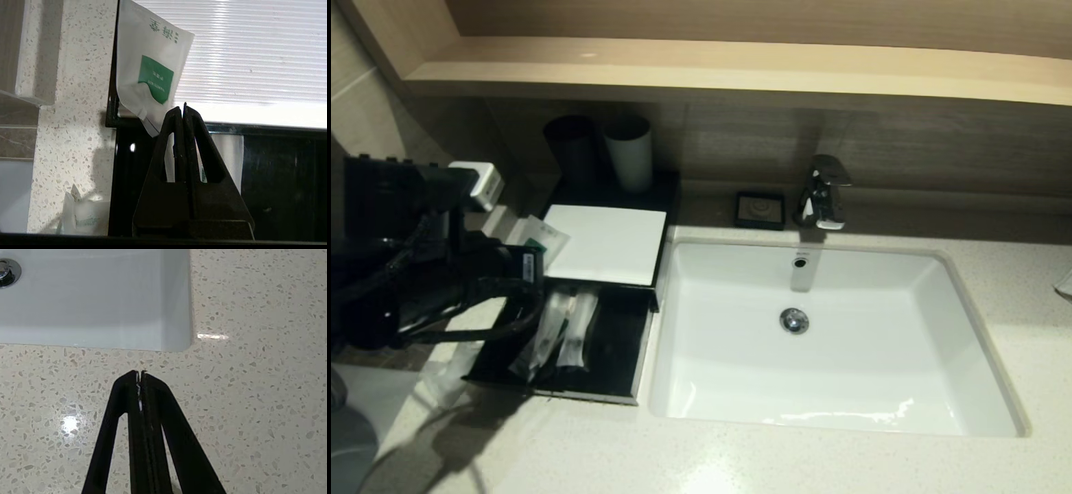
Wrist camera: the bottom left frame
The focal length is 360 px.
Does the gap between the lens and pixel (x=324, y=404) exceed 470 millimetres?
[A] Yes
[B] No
[B]
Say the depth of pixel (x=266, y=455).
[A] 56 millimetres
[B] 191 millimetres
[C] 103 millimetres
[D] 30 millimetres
[B]
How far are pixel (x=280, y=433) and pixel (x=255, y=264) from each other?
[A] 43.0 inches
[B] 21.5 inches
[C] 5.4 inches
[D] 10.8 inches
[C]
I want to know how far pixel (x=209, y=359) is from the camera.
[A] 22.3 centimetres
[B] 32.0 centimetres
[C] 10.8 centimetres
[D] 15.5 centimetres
[A]
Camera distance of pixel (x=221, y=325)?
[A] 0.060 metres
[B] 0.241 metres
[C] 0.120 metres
[B]
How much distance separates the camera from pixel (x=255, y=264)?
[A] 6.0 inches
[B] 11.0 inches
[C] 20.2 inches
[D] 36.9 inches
[B]
